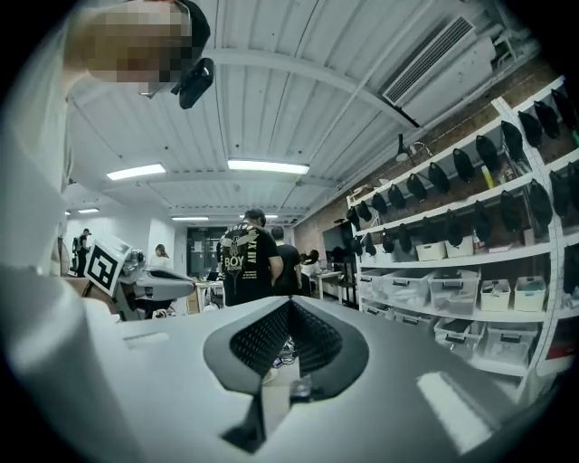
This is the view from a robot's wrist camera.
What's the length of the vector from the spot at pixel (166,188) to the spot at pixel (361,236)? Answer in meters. ~4.15 meters
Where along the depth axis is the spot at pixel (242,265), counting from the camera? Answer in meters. ~0.93 meters
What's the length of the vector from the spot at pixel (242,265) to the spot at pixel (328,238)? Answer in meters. ~2.18 meters
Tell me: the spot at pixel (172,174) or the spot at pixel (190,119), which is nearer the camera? The spot at pixel (190,119)
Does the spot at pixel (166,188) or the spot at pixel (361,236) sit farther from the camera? The spot at pixel (166,188)
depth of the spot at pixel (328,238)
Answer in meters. ~2.80 meters
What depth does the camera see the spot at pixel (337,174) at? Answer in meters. ~2.81 meters
